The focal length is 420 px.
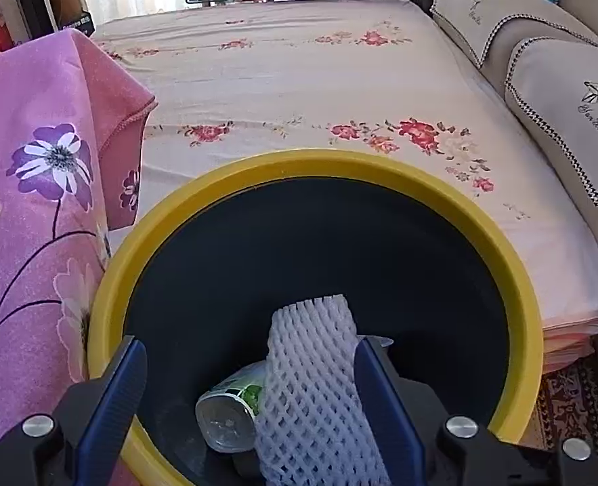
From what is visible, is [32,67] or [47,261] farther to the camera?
[32,67]

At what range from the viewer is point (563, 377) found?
0.826 meters

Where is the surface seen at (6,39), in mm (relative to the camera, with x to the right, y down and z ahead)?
(-1562, -1132, 1659)

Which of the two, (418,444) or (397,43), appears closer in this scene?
(418,444)

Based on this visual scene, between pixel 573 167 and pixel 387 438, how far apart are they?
104.2 centimetres

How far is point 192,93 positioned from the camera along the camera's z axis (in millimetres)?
1295

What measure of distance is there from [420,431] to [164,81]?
1528mm

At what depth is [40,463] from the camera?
5.8 centimetres

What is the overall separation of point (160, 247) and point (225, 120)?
3.316 ft

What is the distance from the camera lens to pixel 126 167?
0.458 m

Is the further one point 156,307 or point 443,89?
point 443,89

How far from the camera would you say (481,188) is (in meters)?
0.956

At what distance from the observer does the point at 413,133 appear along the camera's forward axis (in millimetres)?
1111

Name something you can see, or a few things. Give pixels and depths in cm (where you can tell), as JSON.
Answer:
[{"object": "small clear cup", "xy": [229, 412]}, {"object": "bed", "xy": [321, 83], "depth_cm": 131.3}, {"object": "white foam net sleeve", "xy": [314, 409]}]

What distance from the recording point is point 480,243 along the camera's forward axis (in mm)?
227

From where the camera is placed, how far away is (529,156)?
104.7cm

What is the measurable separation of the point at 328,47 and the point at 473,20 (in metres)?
0.587

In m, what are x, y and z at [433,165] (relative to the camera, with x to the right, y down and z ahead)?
(0.346, -0.195, 1.016)
